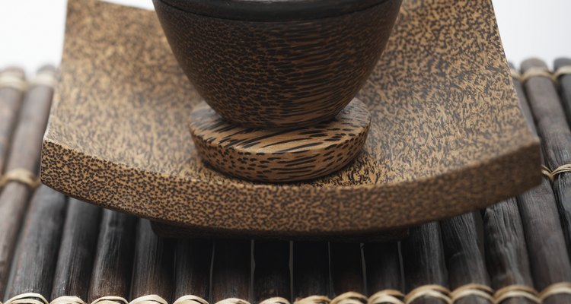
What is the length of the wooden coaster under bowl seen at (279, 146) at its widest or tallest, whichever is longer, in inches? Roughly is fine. It's about 2 in long.
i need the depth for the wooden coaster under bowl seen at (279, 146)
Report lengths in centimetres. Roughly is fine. Estimated at 33 cm.
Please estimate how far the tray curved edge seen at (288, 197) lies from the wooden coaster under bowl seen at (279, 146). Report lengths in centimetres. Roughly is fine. About 4 cm, straight-line.
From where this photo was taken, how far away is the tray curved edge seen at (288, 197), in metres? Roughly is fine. It's roughly 0.29 m from the lens.
